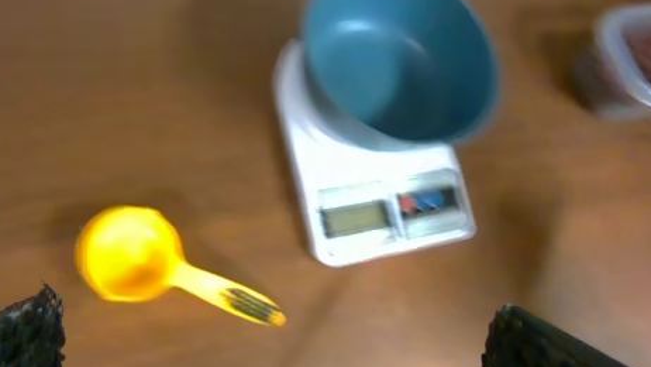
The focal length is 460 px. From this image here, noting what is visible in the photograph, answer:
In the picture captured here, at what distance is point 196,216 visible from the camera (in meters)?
0.370

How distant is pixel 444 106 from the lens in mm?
424

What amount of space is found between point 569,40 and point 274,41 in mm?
386

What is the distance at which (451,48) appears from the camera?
42.1cm

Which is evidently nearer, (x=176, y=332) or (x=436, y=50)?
(x=176, y=332)

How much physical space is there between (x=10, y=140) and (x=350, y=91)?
0.285 m

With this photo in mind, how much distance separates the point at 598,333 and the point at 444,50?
305 millimetres

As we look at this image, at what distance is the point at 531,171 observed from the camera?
50.1 centimetres

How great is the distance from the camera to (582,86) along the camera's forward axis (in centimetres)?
55.4

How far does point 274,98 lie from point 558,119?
1.085ft

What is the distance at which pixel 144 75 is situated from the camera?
1.293 feet

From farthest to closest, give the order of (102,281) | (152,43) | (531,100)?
(531,100)
(152,43)
(102,281)

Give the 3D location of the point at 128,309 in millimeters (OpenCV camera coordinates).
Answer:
(-147, 94, 332)

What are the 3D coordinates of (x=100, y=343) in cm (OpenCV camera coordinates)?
(-16.2, 11.5, 31.9)

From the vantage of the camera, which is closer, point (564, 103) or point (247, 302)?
point (247, 302)

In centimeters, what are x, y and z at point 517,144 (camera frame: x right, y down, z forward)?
(20.4, -4.2, 50.7)

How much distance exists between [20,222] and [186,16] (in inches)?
9.35

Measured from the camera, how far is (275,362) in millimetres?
356

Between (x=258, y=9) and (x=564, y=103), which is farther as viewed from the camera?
(x=564, y=103)

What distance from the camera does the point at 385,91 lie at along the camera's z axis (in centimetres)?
42.8

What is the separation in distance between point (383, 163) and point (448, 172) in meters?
0.067

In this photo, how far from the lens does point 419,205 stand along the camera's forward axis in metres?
0.420

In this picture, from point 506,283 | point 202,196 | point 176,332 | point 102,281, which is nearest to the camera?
point 102,281
